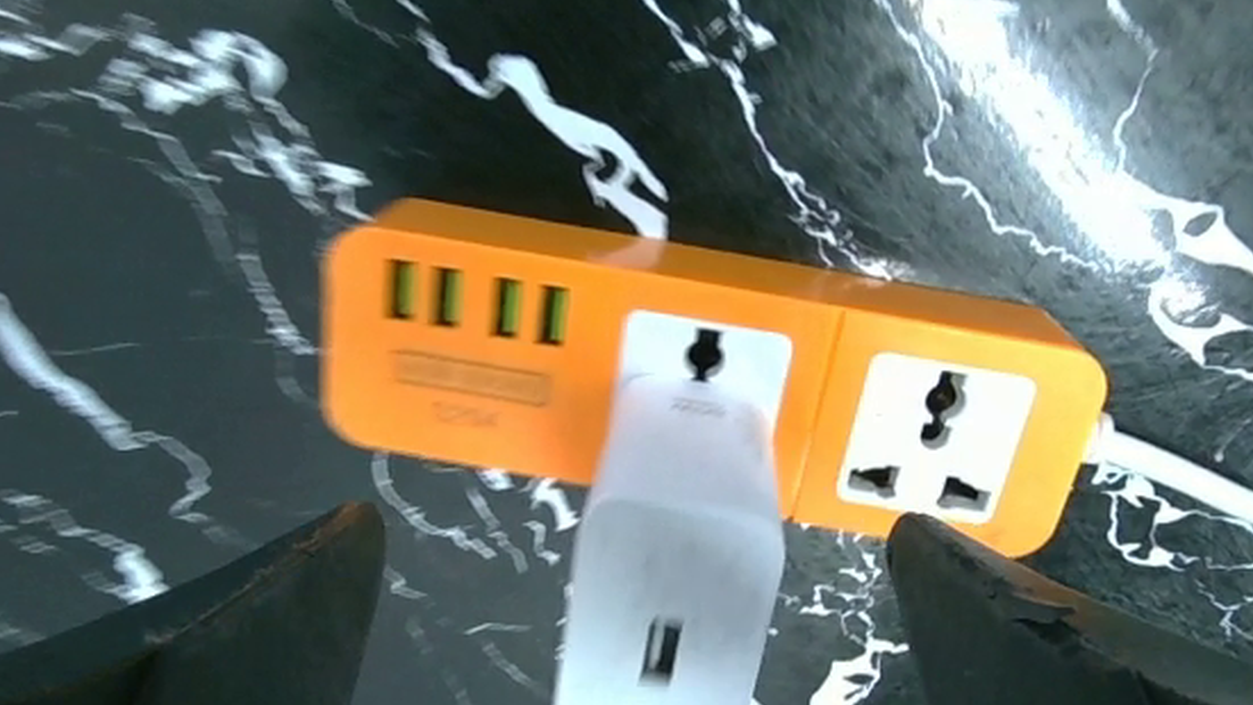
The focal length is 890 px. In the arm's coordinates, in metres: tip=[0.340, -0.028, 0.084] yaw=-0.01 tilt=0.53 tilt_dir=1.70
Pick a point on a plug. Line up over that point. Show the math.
Plug: pixel (678, 540)
Going straight down, the gripper lands at: (637, 537)
Error right in the image ≈ 0.008 m
Error up in the image ≈ 0.007 m
Image right, in the arm's axes = (cos(yaw), sin(yaw)) = (cos(-0.01), sin(-0.01)) = (1.000, -0.010)
Image up, in the arm's axes = (-sin(yaw), cos(yaw)) = (0.010, 1.000)
Move = error right * image right + error up * image up = 0.008 * (1.000, -0.010) + 0.007 * (0.010, 1.000) = (0.008, 0.007) m
Target = tip + move = (0.340, -0.028) + (0.008, 0.007) = (0.348, -0.021) m
Length of the move = sqrt(0.008^2 + 0.007^2) = 0.011 m
Lined up to begin with (within 0.02 m)? 0.011 < 0.02, so yes
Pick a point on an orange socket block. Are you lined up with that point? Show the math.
Orange socket block: pixel (471, 321)
Going straight down, the gripper lands at: (637, 537)
Error right in the image ≈ -0.037 m
Error up in the image ≈ 0.027 m
Image right, in the arm's axes = (cos(yaw), sin(yaw)) = (cos(-0.01), sin(-0.01)) = (1.000, -0.010)
Image up, in the arm's axes = (-sin(yaw), cos(yaw)) = (0.010, 1.000)
Move = error right * image right + error up * image up = -0.037 * (1.000, -0.010) + 0.027 * (0.010, 1.000) = (-0.037, 0.027) m
Target = tip + move = (0.340, -0.028) + (-0.037, 0.027) = (0.303, -0.001) m
Length of the move = sqrt((-0.037)^2 + 0.027^2) = 0.046 m
Lined up (within 0.02 m)? 0.046 >= 0.02, so no
